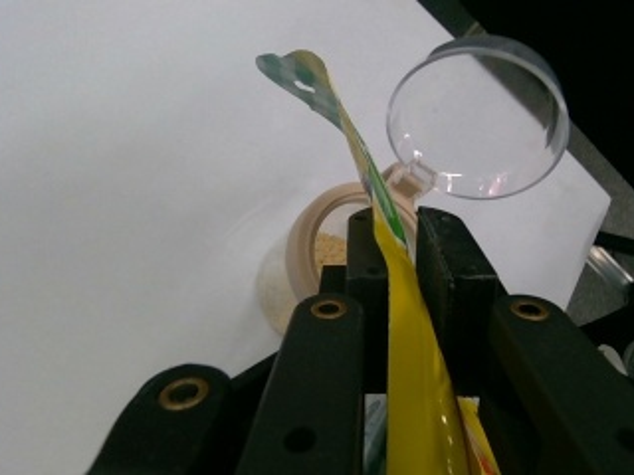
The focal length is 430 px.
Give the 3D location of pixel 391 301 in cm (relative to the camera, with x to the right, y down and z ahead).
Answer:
(1.5, 1.3, 8.6)

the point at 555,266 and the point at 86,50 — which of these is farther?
the point at 555,266

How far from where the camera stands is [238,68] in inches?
12.77

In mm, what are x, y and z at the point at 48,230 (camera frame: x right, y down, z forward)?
(-150, -4, 256)

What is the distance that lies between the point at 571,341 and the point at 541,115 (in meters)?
0.14

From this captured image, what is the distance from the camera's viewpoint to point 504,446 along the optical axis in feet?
0.22

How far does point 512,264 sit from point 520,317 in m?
0.32

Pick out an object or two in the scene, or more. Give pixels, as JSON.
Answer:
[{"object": "small beige container", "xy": [321, 232]}]

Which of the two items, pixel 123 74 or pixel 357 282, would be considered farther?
pixel 123 74

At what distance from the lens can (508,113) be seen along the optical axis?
0.594ft

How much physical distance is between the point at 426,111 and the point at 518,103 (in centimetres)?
4.1

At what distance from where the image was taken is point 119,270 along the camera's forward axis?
0.26 meters

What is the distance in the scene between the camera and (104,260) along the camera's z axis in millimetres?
261

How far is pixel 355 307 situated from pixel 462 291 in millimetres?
20

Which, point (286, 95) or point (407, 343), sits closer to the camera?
point (407, 343)

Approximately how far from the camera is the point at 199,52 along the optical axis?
31.7 centimetres

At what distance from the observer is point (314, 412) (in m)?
0.05

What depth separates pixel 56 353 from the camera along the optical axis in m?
0.24
